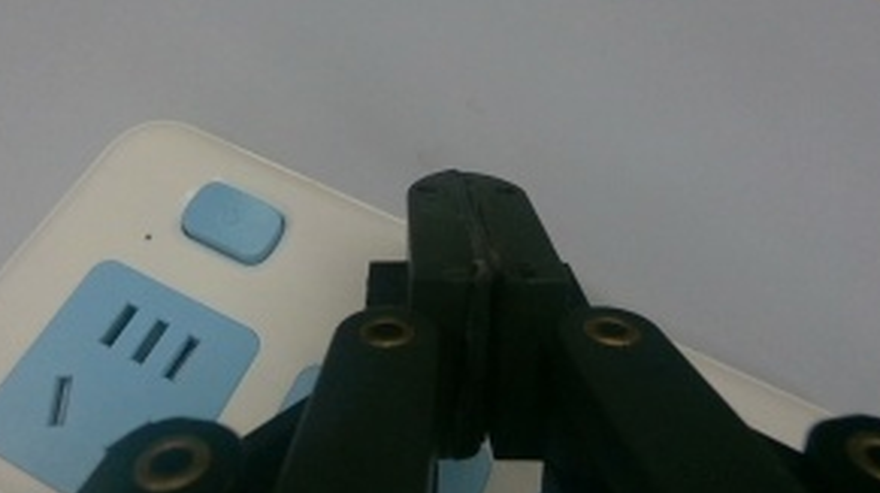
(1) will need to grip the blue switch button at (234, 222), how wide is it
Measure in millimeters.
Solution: 11 mm
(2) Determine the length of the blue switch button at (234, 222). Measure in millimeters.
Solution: 19 mm
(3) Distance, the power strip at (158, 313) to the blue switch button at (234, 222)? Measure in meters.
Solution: 0.020 m
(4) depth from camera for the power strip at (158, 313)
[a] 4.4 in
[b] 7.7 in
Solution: a
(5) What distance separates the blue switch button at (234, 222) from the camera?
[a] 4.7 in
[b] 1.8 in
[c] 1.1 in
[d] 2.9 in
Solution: a
